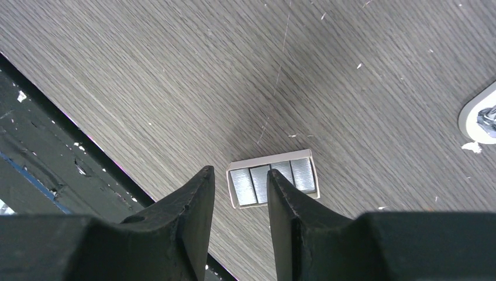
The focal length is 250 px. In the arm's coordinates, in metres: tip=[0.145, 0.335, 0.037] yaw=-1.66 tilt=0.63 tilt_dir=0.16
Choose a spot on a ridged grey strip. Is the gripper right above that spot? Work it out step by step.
Ridged grey strip: at (240, 175)
Where the gripper would land: (244, 164)
Offset right in the picture ≈ -0.002 m
Offset up in the picture ≈ -0.007 m
Picture right, in the arm's axes = (cos(yaw), sin(yaw)) = (cos(-1.66), sin(-1.66)) = (-0.089, -0.996)
Picture up, in the arm's axes = (-sin(yaw), cos(yaw)) = (0.996, -0.089)
Move = offset right × picture right + offset up × picture up = -0.002 × (-0.089, -0.996) + (-0.007) × (0.996, -0.089) = (-0.007, 0.003) m
Goal = tip + move = (0.145, 0.335) + (-0.007, 0.003) = (0.138, 0.338) m
Length of the move = √((-0.007)² + 0.003²) = 0.008 m
Lined up (within 0.02 m)? 0.008 < 0.02, so yes
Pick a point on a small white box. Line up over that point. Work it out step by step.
Small white box: at (302, 154)
Where the gripper would land: (244, 164)
Offset right in the picture ≈ 0.036 m
Offset up in the picture ≈ 0.007 m
Picture right, in the arm's axes = (cos(yaw), sin(yaw)) = (cos(-1.66), sin(-1.66)) = (-0.089, -0.996)
Picture up, in the arm's axes = (-sin(yaw), cos(yaw)) = (0.996, -0.089)
Move = offset right × picture right + offset up × picture up = 0.036 × (-0.089, -0.996) + 0.007 × (0.996, -0.089) = (0.004, -0.036) m
Goal = tip + move = (0.145, 0.335) + (0.004, -0.036) = (0.149, 0.299) m
Length of the move = √(0.004² + (-0.036)²) = 0.036 m
Already lined up (within 0.02 m)? 0.036 ≥ 0.02, so no
